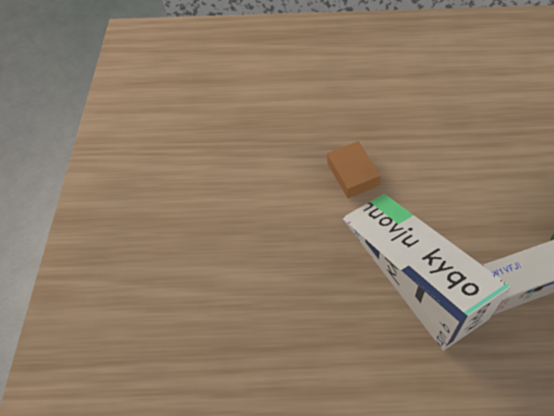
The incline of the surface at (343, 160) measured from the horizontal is 0°.
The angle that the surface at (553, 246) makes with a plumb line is 90°.
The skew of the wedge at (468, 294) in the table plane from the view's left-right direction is 60°.
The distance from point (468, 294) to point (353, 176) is 14.5 centimetres.
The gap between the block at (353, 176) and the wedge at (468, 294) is 0.9 centimetres.
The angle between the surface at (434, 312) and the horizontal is 90°.
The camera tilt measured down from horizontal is 58°.
